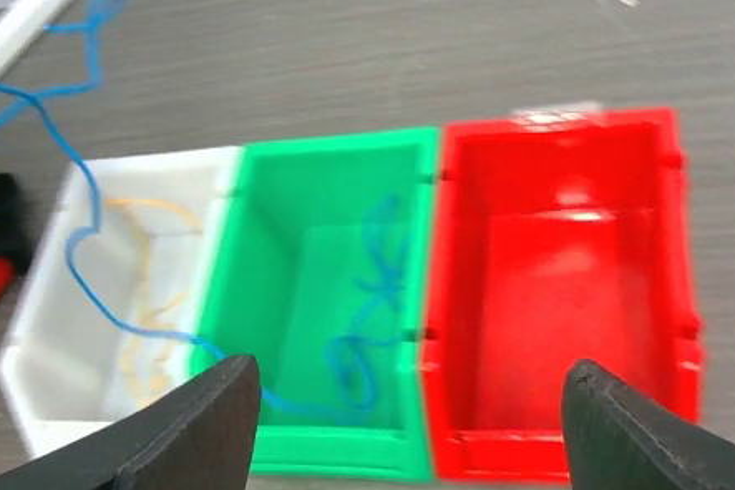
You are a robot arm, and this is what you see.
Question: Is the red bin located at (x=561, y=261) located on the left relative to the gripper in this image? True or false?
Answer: False

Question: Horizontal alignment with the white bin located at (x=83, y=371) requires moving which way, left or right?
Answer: Left

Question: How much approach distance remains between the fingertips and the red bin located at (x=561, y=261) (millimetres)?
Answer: 198mm

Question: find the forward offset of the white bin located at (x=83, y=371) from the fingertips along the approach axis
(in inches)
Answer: 6.4in

